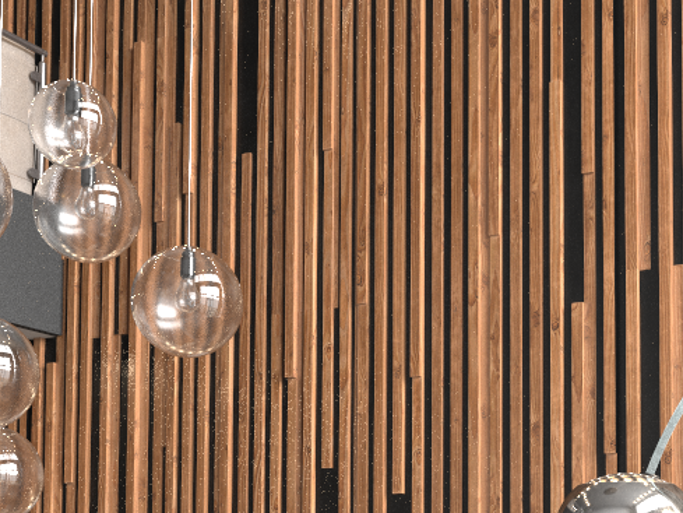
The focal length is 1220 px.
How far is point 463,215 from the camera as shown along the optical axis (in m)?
4.88

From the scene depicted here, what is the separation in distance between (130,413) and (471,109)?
1996 millimetres

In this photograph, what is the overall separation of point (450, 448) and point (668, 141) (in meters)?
1.38

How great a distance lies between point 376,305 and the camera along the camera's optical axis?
4974mm

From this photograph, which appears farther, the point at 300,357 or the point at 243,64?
the point at 243,64

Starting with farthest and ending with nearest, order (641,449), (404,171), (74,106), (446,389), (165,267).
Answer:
1. (404,171)
2. (446,389)
3. (641,449)
4. (165,267)
5. (74,106)

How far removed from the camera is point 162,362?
5.53 meters

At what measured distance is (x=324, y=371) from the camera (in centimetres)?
505

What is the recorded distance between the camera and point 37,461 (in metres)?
2.93

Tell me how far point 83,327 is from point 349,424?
5.00ft

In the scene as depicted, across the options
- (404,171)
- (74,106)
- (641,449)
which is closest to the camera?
(74,106)

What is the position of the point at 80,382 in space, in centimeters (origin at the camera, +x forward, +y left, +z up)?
(575, 119, -58)

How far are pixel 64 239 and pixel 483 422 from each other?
2.17 metres

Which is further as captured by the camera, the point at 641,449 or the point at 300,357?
the point at 300,357

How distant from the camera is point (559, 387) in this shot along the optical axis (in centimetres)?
445

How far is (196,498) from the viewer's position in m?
5.28

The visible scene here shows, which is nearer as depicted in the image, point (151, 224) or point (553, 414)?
point (553, 414)

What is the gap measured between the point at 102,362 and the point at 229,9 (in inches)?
64.4

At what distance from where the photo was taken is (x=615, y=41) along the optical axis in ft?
15.4

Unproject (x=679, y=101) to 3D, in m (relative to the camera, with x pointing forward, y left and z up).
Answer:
(4.51, -1.21, 0.55)

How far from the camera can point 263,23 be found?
5.63 m

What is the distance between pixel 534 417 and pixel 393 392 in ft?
2.04

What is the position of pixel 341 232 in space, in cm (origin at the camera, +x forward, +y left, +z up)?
(516, 0, 9)
